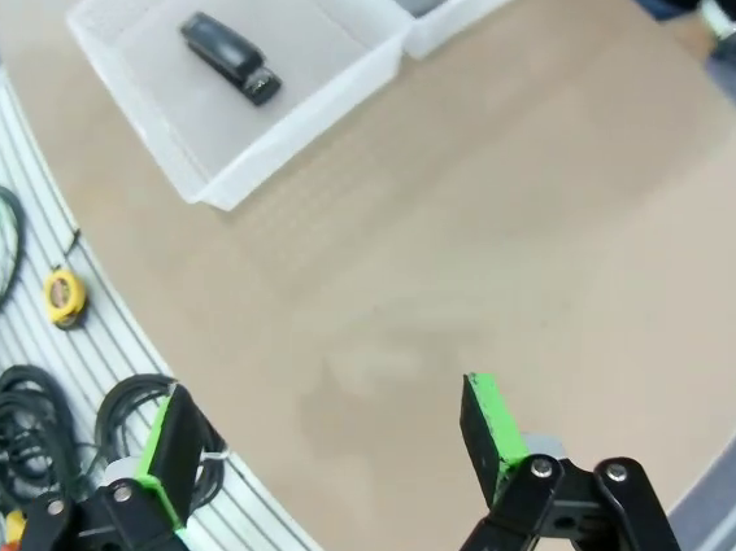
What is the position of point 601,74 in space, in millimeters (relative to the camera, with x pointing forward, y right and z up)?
(385, 222, 193)

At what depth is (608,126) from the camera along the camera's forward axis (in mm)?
379

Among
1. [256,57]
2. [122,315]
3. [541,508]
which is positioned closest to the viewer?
[541,508]

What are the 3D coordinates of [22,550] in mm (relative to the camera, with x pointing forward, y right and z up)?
(71, -78, -61)

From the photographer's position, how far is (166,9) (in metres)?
0.42

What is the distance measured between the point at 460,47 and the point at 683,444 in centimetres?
41.9

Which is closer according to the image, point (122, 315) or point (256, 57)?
point (256, 57)

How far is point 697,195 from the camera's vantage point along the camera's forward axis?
36.5cm

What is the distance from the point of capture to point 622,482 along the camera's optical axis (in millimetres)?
90

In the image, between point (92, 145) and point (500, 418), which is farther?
point (92, 145)

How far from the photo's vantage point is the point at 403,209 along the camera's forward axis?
15.08 inches

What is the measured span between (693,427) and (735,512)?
1370 millimetres

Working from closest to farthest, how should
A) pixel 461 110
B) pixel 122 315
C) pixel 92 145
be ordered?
pixel 461 110 < pixel 92 145 < pixel 122 315

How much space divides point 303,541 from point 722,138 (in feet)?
2.08

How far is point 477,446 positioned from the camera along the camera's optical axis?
0.12 metres

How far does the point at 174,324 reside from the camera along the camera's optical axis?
15.22 inches

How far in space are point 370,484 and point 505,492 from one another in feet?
0.97

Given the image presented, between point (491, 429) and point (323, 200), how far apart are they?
30.1 centimetres

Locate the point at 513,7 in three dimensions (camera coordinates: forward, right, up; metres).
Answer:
(0.399, 0.142, 0.266)

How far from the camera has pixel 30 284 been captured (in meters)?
0.56

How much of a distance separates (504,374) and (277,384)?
18.4 centimetres

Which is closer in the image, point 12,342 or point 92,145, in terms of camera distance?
point 92,145

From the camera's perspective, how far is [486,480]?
11.5 cm
